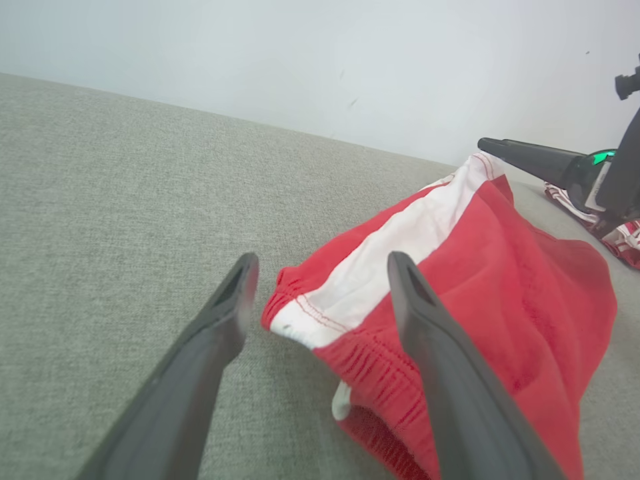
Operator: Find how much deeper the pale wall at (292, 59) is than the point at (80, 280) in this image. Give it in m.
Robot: My estimate is 0.311m.
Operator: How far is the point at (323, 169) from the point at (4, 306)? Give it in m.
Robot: Around 0.227m, point to point.
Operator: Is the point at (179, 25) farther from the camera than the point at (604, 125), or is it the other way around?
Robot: I'd go with the point at (604, 125).
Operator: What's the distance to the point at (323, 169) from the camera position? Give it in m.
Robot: Roughly 0.285m.
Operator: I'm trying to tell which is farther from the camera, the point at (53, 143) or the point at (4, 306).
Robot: The point at (53, 143) is deeper.
